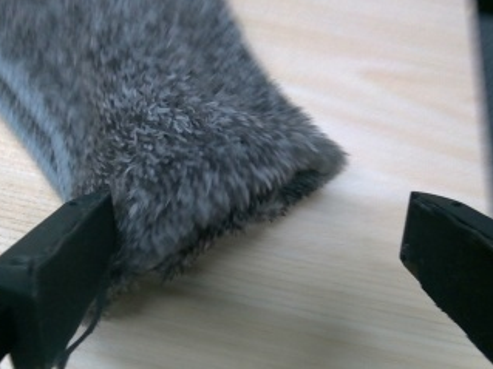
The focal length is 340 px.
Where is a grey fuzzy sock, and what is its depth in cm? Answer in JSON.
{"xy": [130, 91], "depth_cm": 10.8}
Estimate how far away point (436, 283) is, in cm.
8.0
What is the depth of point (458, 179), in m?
0.140
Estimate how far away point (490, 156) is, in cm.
14.6
